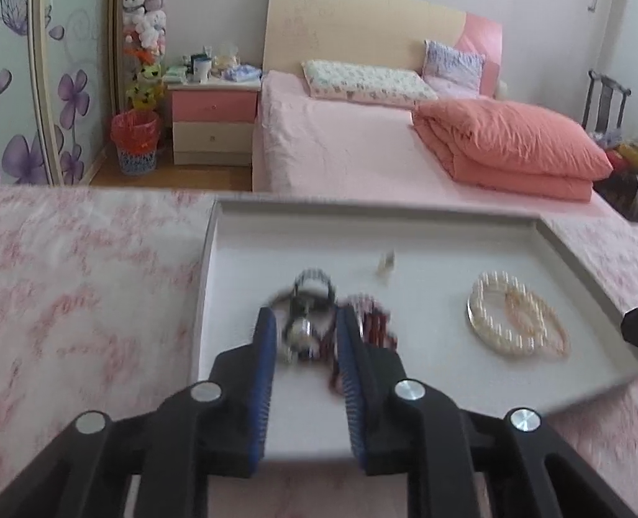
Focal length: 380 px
point column 174, row 100 camera distance ... 1.672 meters.
dist point column 174, row 100 to point column 242, row 262 ... 1.719 meters.
point column 385, row 448 depth ... 0.069 meters.
point column 433, row 160 range from camera ... 1.299 meters.
depth of point column 242, row 262 ... 0.286 meters.
point column 70, row 330 depth value ... 0.208 meters.
point column 28, row 179 observed depth ... 1.095 meters.
measured distance point column 433, row 160 to point column 28, row 179 ... 1.512 meters.
